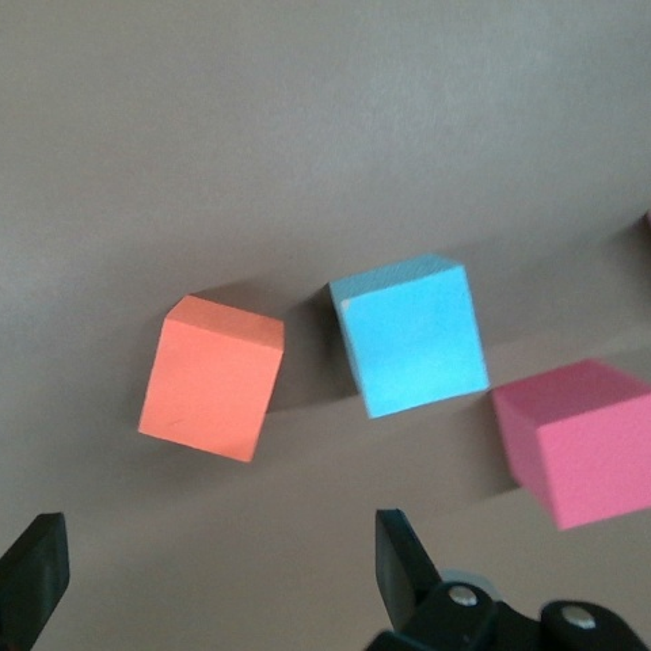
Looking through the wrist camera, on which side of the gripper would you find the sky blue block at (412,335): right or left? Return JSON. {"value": "right"}
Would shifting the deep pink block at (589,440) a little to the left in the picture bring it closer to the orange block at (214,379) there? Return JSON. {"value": "yes"}
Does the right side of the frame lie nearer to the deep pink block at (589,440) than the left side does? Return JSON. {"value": "yes"}
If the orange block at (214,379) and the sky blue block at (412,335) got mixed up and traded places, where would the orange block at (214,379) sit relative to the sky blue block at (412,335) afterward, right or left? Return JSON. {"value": "right"}
